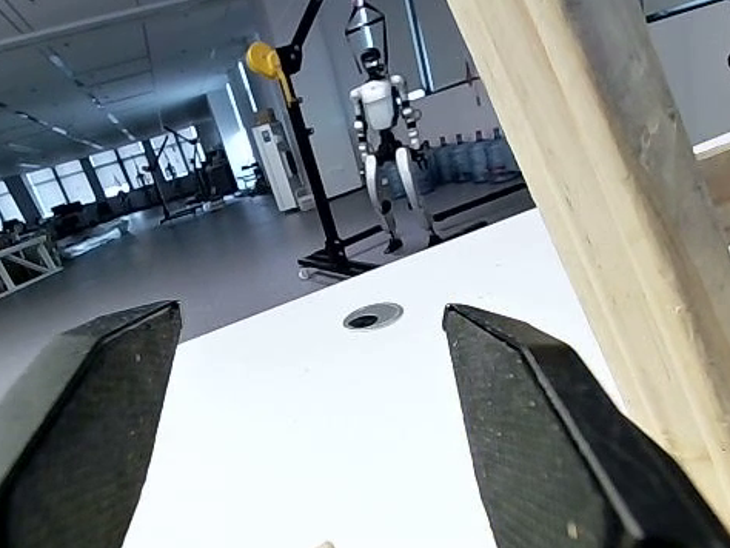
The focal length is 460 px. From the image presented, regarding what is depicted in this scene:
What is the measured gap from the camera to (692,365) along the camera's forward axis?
0.380 ft

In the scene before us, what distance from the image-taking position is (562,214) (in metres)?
0.127

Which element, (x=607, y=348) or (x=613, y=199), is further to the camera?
(x=607, y=348)

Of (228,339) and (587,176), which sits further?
(228,339)

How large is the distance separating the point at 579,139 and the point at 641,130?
0.037 feet

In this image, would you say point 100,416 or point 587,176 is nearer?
point 100,416

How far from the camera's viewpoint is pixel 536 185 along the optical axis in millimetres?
130

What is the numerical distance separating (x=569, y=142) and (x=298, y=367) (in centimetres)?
30.8

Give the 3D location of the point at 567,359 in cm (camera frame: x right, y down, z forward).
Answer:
(2.9, 1.2, 7.0)

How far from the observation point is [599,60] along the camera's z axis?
97mm

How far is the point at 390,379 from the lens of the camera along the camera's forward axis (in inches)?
12.99

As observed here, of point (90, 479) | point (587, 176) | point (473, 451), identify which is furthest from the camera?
point (587, 176)

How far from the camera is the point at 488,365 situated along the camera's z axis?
80mm

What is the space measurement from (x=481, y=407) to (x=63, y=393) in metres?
0.065

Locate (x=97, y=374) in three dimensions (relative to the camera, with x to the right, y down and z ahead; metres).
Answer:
(-0.038, 0.014, 0.063)

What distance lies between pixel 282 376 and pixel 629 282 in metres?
0.297

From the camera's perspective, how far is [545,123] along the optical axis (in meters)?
0.113

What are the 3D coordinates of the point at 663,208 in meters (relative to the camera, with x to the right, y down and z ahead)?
(0.062, -0.014, 0.104)

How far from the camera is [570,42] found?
9.7 cm

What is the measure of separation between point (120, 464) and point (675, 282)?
0.377ft

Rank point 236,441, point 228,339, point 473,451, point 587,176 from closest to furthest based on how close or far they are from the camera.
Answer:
point 473,451 → point 587,176 → point 236,441 → point 228,339

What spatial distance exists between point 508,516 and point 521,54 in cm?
9.4

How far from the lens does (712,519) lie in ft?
0.165
